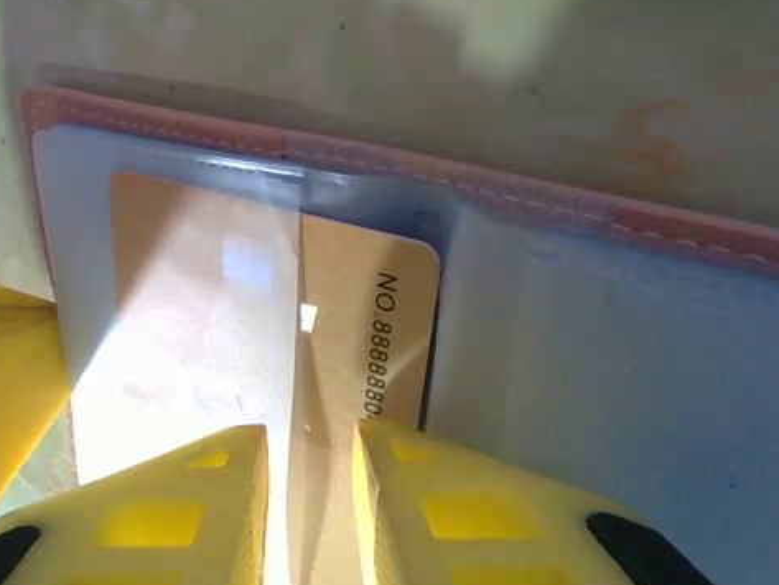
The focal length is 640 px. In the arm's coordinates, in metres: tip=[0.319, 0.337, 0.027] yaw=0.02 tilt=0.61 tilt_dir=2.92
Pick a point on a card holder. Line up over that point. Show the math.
Card holder: pixel (648, 373)
Where the gripper would land: (336, 427)
Gap right in the picture ≈ 0.040 m
Gap up in the picture ≈ 0.021 m
Picture right, in the arm's axes = (cos(yaw), sin(yaw)) = (cos(0.02), sin(0.02)) = (1.000, 0.020)
Picture up, in the arm's axes = (-sin(yaw), cos(yaw)) = (-0.020, 1.000)
Move = gap right * picture right + gap up * picture up = 0.040 * (1.000, 0.020) + 0.021 * (-0.020, 1.000) = (0.040, 0.022) m
Goal = tip + move = (0.319, 0.337) + (0.040, 0.022) = (0.359, 0.359) m
Length of the move = sqrt(0.040^2 + 0.022^2) = 0.046 m
Lined up before moving (within 0.02 m)? 0.046 >= 0.02, so no
